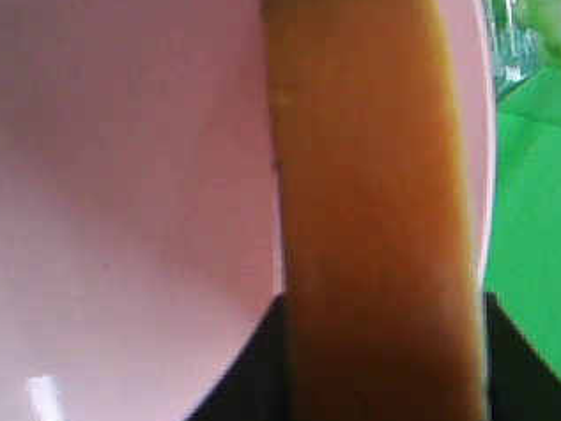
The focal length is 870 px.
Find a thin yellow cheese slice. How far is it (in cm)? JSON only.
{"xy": [384, 301], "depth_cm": 8.2}
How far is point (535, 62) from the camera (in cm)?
27.6
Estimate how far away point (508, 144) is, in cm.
30.6
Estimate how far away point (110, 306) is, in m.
0.172
